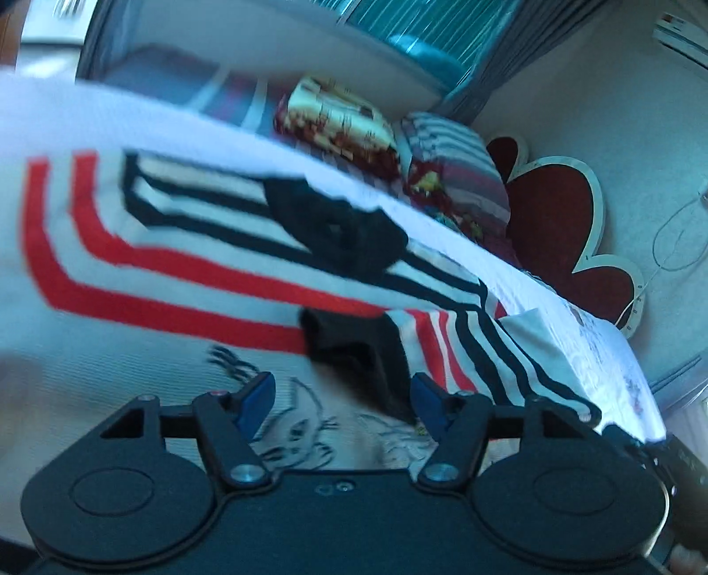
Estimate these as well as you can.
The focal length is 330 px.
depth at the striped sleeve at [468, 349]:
26 centimetres.
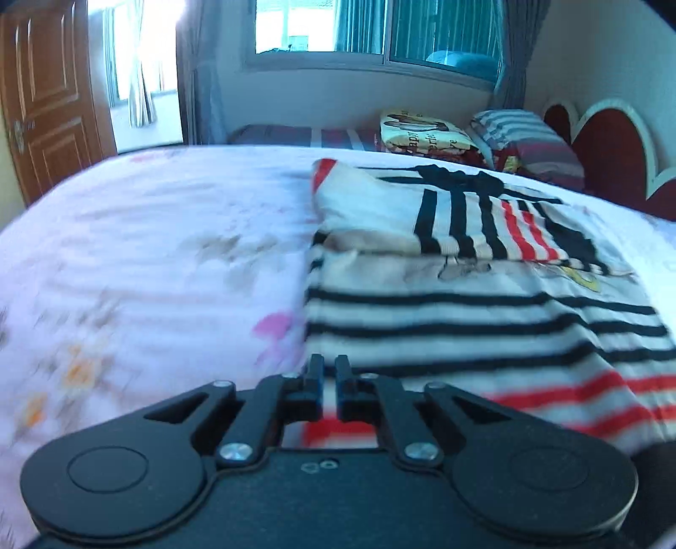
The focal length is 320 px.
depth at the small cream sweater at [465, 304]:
23 centimetres.
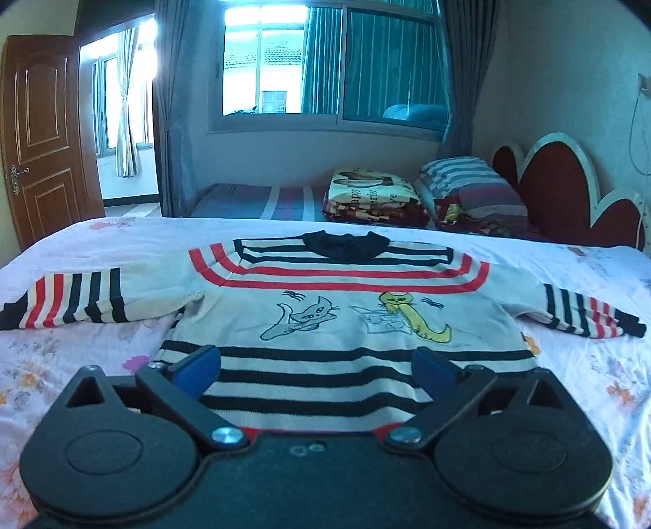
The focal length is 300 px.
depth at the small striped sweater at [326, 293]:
40 centimetres.
